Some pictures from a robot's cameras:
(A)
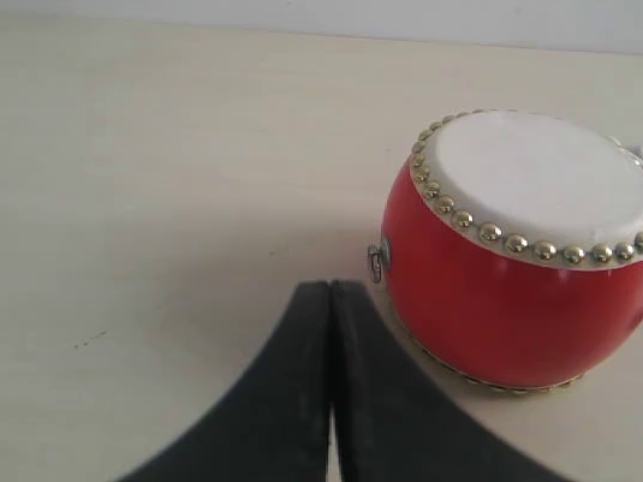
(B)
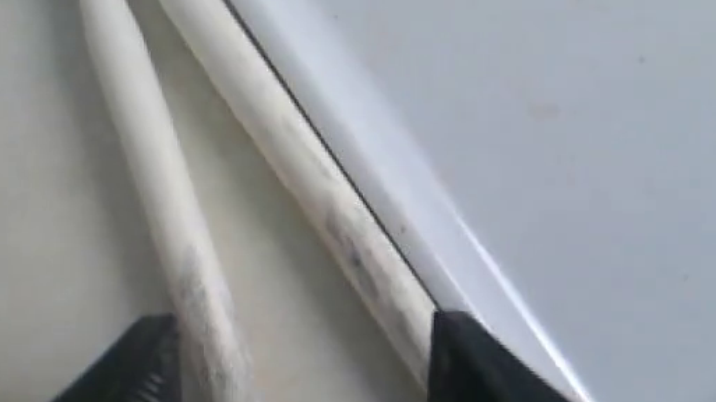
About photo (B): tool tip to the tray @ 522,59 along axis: 0.071m
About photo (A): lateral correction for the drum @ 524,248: 0.078m right
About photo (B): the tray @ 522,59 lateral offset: 0.055m right
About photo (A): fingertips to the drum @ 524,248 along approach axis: 0.108m
